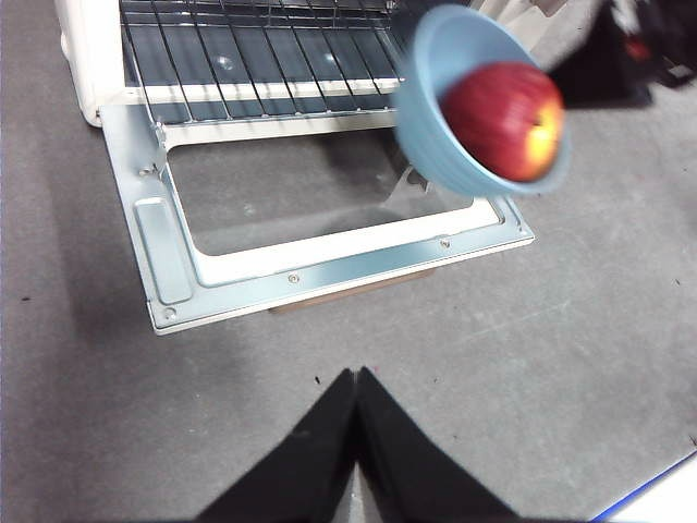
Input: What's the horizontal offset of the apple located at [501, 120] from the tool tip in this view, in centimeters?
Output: With respect to the gripper tips, the lateral displacement of the apple located at [501, 120] is 8.1 cm to the right.
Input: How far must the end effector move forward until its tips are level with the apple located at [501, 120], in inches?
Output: The forward offset of the apple located at [501, 120] from the gripper's fingertips along the gripper's axis is 7.3 in.
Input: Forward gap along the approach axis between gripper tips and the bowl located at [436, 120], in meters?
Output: Along where the gripper points, the separation between its tips and the bowl located at [436, 120] is 0.170 m.
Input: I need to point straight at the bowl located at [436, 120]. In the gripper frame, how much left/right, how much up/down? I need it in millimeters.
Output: Aligning the claw with the bowl located at [436, 120] in the gripper frame takes 41 mm to the right and 49 mm up.
